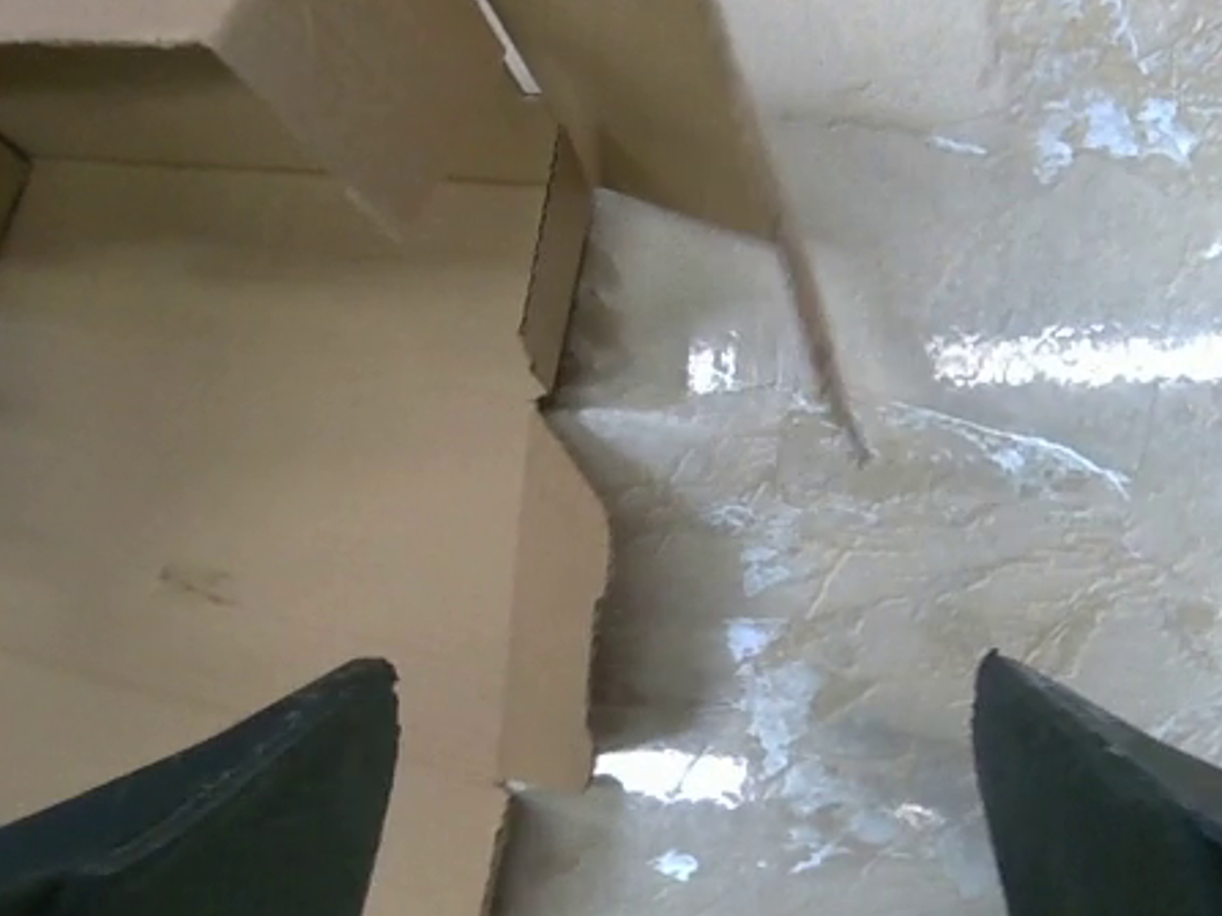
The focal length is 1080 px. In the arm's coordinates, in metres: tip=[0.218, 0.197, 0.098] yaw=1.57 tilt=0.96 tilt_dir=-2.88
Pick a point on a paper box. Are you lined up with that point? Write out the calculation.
Paper box: at (258, 209)
Spot straight below the gripper: (821, 650)
Gap right in the picture ≈ -0.140 m
Gap up in the picture ≈ 0.108 m
Picture right, in the arm's axes = (cos(yaw), sin(yaw)) = (cos(1.57), sin(1.57)) = (0.001, 1.000)
Picture up, in the arm's axes = (-sin(yaw), cos(yaw)) = (-1.000, 0.001)
Move = gap right × picture right + gap up × picture up = -0.140 × (0.001, 1.000) + 0.108 × (-1.000, 0.001) = (-0.108, -0.140) m
Goal = tip + move = (0.218, 0.197) + (-0.108, -0.140) = (0.110, 0.057) m
Length of the move = √((-0.108)² + (-0.140)²) = 0.177 m
Lined up (within 0.02 m)? 0.177 ≥ 0.02, so no
